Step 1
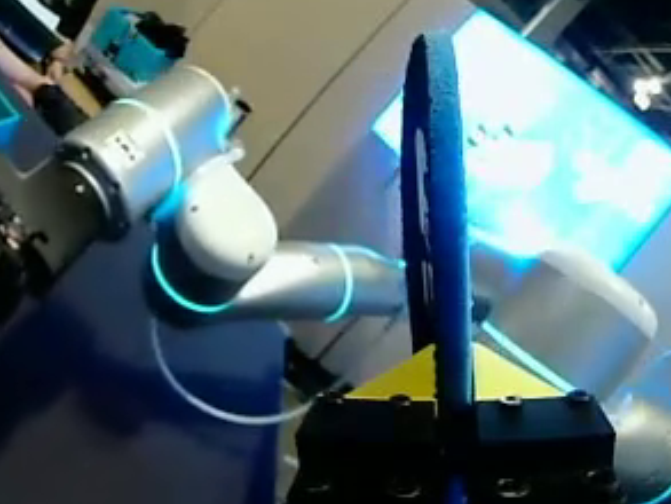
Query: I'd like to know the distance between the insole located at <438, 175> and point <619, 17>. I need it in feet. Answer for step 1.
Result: About 19 ft
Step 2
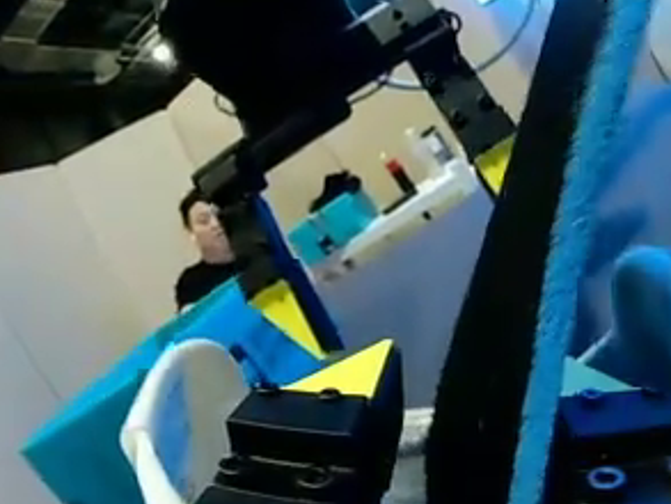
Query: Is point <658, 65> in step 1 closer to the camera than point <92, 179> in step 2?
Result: No
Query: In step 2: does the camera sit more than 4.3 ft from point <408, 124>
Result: Yes
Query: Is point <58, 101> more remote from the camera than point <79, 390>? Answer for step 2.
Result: Yes
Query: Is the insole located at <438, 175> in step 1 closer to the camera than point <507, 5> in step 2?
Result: Yes
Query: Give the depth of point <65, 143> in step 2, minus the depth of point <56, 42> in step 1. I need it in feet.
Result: 12 ft
